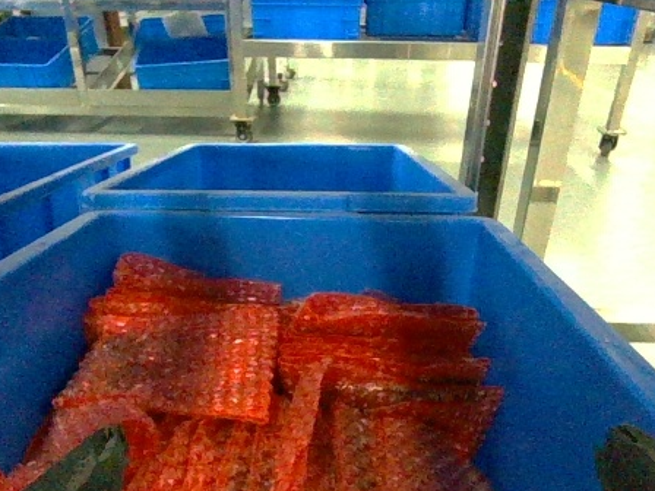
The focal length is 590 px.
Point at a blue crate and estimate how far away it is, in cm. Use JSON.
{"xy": [203, 177], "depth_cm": 92.1}
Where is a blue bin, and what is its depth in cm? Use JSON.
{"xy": [32, 203], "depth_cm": 62.1}
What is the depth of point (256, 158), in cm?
94.6
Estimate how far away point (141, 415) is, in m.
0.324
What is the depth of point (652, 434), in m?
0.218
